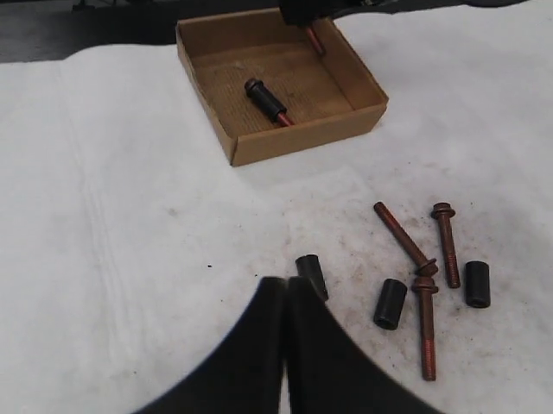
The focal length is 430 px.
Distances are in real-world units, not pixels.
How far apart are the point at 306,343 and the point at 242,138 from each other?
0.270 meters

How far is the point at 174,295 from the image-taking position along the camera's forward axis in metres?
0.300

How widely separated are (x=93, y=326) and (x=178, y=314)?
5.3 centimetres

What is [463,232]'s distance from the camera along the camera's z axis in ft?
1.245

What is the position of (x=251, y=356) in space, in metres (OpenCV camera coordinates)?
(-0.005, 0.030, 0.077)

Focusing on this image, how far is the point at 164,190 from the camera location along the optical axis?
34.7 cm

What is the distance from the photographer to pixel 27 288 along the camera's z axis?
11.23 inches

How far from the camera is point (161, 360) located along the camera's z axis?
0.275 metres

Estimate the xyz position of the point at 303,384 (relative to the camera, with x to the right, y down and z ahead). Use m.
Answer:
(0.004, 0.033, 0.072)

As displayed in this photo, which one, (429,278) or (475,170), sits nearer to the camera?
(429,278)

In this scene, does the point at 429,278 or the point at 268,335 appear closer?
the point at 268,335

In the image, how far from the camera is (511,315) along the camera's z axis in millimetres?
341

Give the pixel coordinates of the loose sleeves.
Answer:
(313, 274)

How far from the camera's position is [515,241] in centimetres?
38.4

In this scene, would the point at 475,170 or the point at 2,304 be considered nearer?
the point at 2,304

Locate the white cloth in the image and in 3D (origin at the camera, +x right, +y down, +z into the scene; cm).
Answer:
(130, 260), at (-10.5, 5.2, 30.9)

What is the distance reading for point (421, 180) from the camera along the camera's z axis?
405 mm

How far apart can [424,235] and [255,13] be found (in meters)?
0.275

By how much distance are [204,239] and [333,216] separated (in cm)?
11.1
